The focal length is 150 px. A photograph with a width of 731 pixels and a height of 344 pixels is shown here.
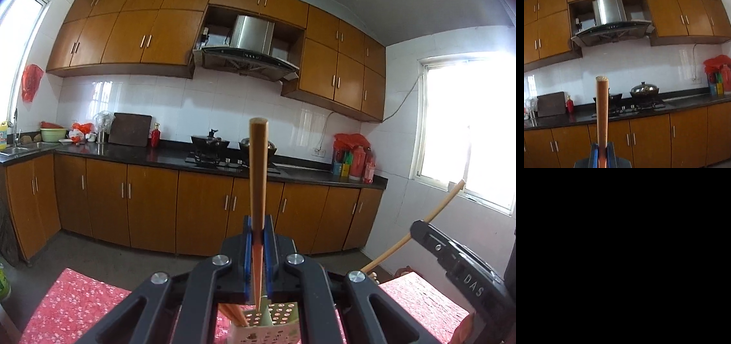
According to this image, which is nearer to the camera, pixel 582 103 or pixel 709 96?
pixel 709 96

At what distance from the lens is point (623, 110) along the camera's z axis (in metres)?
1.460

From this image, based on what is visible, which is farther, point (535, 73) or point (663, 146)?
point (535, 73)

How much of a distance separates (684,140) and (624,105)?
705 mm

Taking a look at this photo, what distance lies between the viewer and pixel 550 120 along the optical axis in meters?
1.478

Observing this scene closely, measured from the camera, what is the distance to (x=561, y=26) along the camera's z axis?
1.518m

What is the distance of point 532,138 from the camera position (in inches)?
50.11

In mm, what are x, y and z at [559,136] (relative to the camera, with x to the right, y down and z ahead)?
(-633, 487, 1285)

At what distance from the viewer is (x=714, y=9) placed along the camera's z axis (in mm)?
1590

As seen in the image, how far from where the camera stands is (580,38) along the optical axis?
1.523 meters

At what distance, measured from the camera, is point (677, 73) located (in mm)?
1908

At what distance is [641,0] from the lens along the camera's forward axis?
1782 mm

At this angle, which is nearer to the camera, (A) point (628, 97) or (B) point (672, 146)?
(B) point (672, 146)

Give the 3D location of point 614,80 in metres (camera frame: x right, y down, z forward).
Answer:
(-0.157, -0.043, 1.880)

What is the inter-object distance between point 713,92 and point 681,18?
953mm

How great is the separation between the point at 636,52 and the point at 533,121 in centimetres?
152.5

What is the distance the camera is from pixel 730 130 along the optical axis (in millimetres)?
1339

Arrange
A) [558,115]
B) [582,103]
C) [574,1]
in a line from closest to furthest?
1. [574,1]
2. [558,115]
3. [582,103]

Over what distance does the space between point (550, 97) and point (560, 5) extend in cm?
118.7

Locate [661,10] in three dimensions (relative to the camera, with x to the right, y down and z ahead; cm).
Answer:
(39.8, -82.9, 156.1)

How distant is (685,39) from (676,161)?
1.333 metres

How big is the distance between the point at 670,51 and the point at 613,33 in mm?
781

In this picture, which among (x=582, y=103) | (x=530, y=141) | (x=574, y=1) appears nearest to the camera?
(x=530, y=141)
